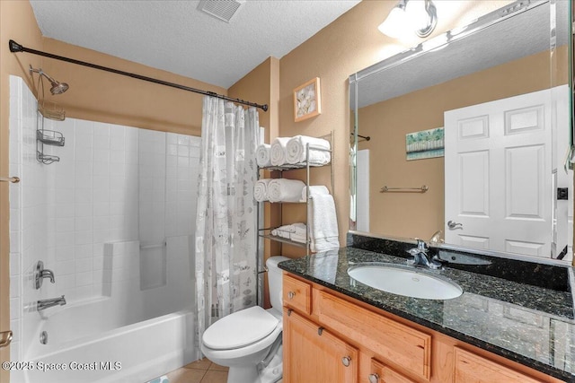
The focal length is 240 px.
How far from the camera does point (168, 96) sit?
7.68ft

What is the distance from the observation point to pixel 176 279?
7.77ft

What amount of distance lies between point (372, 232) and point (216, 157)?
1203 mm

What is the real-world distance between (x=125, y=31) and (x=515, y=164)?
2.41 meters

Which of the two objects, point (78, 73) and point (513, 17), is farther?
point (78, 73)

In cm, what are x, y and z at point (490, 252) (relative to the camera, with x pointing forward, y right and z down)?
(98, 82, 25)

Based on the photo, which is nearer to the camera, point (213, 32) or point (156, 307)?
point (213, 32)

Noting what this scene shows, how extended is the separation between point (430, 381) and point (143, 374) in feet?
5.66

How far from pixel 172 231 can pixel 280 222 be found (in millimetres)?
1113

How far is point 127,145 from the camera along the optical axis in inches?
85.0

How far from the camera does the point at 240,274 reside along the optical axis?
194 centimetres

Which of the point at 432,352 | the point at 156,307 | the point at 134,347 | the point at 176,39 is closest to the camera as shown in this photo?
the point at 432,352

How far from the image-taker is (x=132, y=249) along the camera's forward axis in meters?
2.14

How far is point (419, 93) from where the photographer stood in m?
1.22

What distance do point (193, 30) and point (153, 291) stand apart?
2.20 meters

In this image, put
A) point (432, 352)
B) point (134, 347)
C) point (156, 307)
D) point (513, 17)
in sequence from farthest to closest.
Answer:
point (156, 307), point (134, 347), point (513, 17), point (432, 352)

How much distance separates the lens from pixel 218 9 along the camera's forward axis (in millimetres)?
1496

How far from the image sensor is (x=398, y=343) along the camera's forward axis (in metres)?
0.70

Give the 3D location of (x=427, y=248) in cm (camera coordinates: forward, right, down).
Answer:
(114, 65, 27)

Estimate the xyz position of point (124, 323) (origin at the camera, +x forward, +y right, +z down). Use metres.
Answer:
(2.07, -1.39, 1.13)

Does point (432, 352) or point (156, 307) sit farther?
point (156, 307)

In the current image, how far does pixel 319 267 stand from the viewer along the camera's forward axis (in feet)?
3.53

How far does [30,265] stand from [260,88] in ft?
6.55
